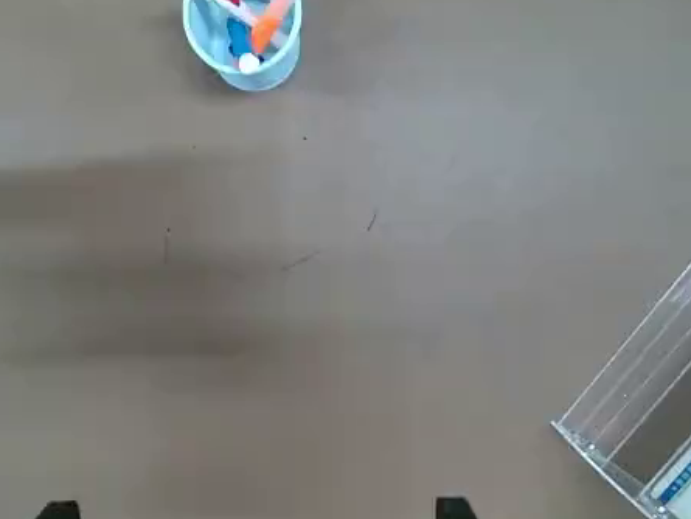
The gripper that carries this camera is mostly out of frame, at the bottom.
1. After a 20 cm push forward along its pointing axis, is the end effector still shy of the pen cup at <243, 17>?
Yes.
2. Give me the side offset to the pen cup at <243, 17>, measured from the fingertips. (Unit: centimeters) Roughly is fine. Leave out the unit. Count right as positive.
-4
